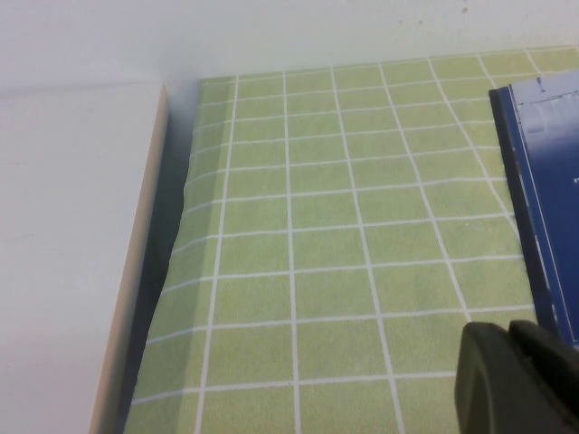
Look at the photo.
* **pixel column 481, row 78 or pixel column 475, row 309 nearer camera:** pixel column 475, row 309
* **distance from camera to pixel column 314, row 334 (cm):** 32
* **Euclidean distance pixel column 314, row 334 to pixel column 339, row 17 (cm):** 38
* **z offset pixel column 261, row 35 from pixel column 483, row 397 (cm):** 50
* **depth of pixel column 339, row 17 (cm):** 58
